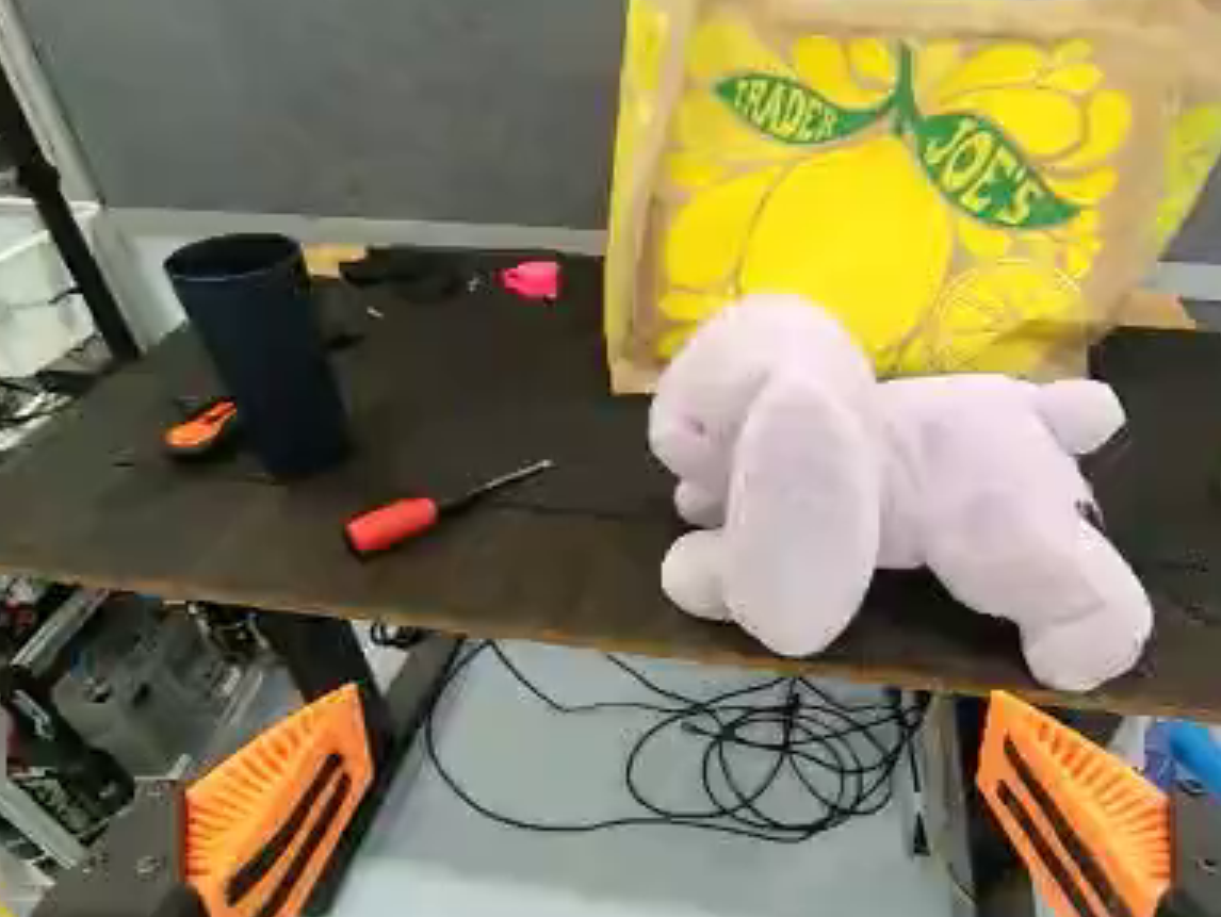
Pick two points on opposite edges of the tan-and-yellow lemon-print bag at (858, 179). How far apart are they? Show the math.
Real size ≈ 45.0 cm
Edges: (616, 156), (1188, 212)
Size in the image = √((1188 - 616)² + (212 - 156)²) = 575 px
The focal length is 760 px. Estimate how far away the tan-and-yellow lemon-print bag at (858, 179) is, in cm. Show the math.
Distance from the camera = focal length × real size / size in the image = 760 × 45.0 / 575 = 59.5 cm
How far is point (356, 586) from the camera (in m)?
0.523
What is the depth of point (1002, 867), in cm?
91.7
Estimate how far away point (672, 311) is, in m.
0.644
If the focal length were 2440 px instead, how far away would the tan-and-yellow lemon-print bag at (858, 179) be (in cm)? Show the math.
Distance from the camera = focal length × real size / size in the image = 2440 × 45.0 / 575 = 191.0 cm
